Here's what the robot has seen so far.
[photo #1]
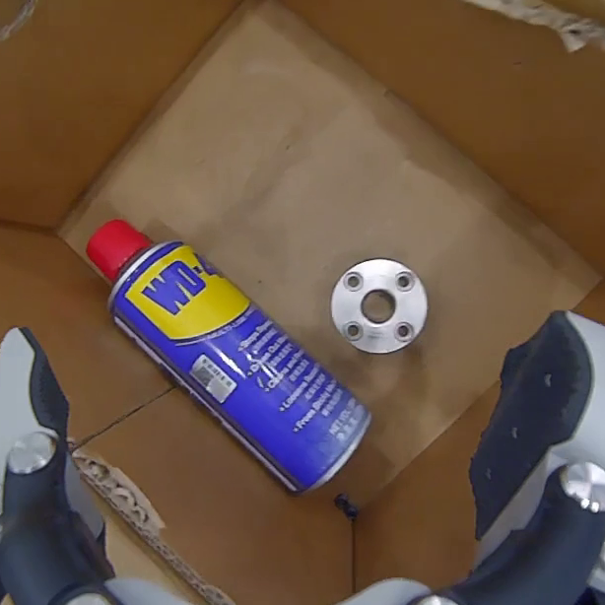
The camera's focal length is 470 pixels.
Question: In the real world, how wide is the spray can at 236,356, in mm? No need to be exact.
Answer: The estimated width of the spray can at 236,356 is 60 millimetres.

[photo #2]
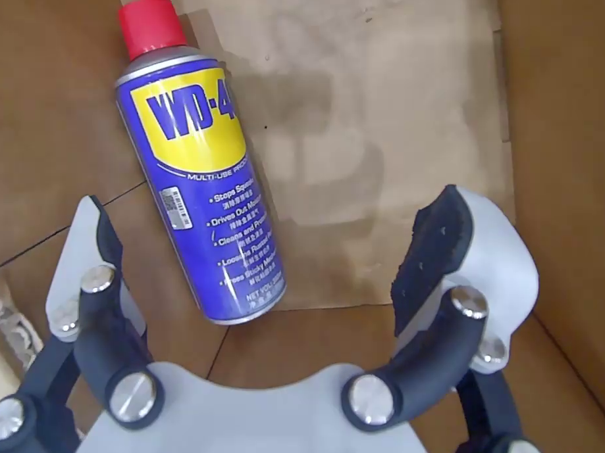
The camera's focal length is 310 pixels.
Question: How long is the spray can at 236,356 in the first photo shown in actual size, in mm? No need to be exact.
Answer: Based on the photo, the length of the spray can at 236,356 in the first photo shown is estimated at 200 millimetres.

